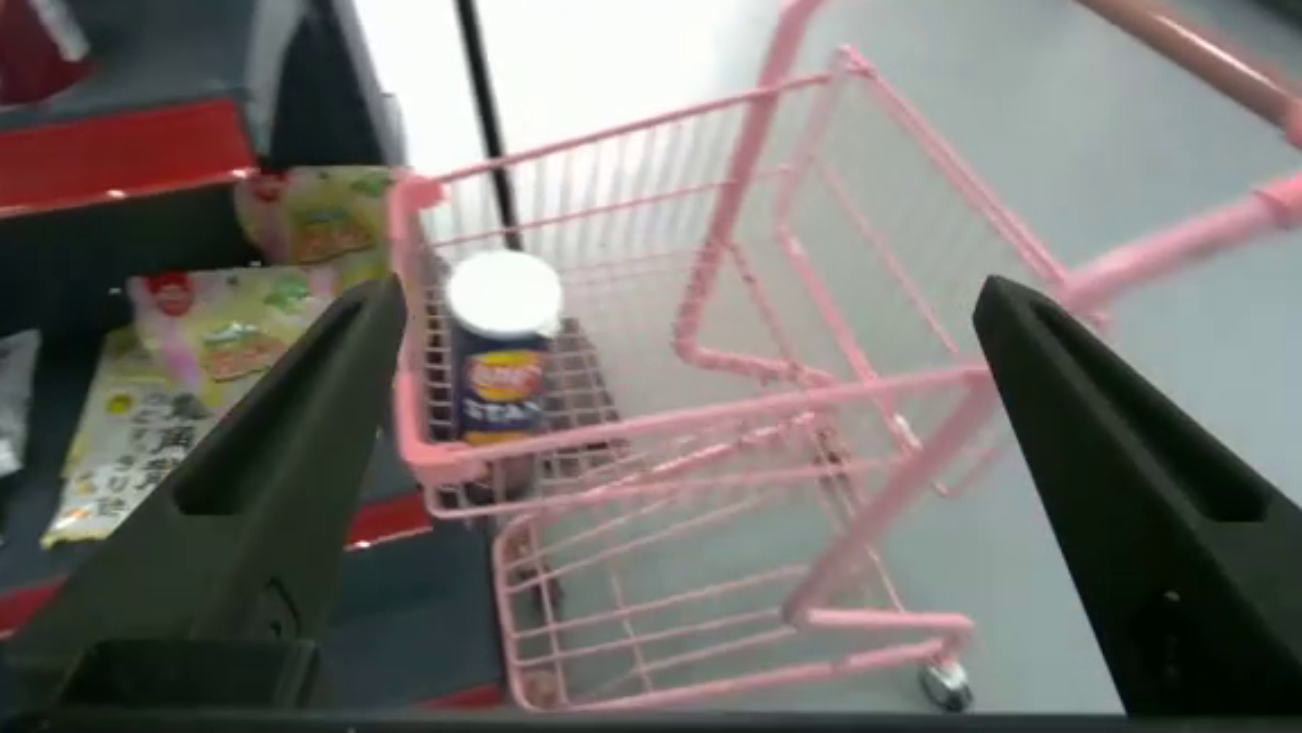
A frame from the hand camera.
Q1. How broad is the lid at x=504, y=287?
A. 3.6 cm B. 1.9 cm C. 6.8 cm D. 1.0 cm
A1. C.

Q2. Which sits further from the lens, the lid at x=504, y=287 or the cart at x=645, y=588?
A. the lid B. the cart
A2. B.

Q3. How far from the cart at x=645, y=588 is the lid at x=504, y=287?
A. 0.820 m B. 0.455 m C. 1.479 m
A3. A.

